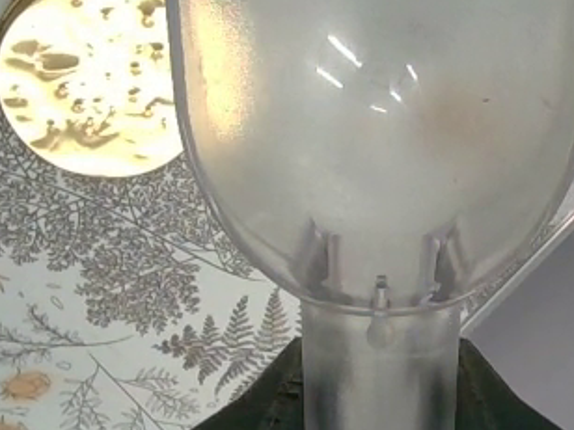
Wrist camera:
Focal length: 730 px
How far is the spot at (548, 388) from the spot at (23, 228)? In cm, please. 30.5
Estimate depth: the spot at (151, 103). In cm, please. 31.2
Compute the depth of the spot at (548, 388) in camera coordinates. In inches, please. 16.8
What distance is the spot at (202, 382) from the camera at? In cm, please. 41.2
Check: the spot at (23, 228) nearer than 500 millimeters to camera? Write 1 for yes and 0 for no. 1
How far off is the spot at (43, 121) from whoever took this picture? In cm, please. 30.4
